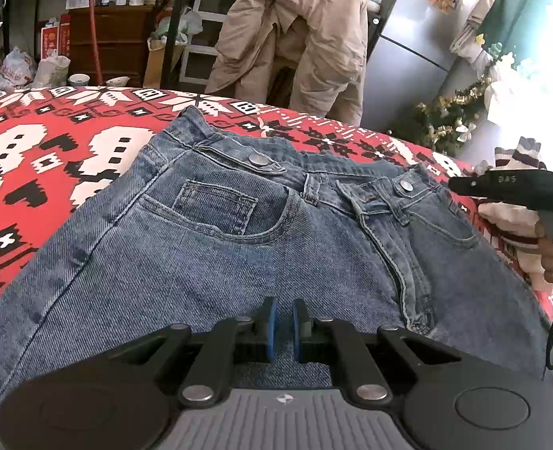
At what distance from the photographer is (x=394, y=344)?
79 mm

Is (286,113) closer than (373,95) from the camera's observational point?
Yes

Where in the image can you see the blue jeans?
(223,255)

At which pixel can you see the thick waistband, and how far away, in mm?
[310,168], 288 mm

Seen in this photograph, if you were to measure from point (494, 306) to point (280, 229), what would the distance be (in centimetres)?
22.1

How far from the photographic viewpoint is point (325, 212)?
23.8 cm

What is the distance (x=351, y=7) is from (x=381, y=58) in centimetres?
64.8

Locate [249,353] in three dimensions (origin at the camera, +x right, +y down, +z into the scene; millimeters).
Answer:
(-9, 42, 92)

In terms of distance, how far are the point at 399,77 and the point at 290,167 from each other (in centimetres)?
144.1

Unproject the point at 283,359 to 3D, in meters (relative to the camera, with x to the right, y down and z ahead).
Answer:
(0.003, 0.070, 0.142)

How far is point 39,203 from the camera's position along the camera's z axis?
17.0cm

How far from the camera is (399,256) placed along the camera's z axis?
219 mm

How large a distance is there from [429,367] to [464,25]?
64.08 inches

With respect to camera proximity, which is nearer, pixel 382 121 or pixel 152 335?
pixel 152 335

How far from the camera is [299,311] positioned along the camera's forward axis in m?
0.123

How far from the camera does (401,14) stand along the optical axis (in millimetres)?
1081

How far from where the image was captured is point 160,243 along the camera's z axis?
17.2 cm

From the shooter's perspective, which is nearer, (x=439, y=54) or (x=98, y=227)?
(x=98, y=227)

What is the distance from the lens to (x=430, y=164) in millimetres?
432
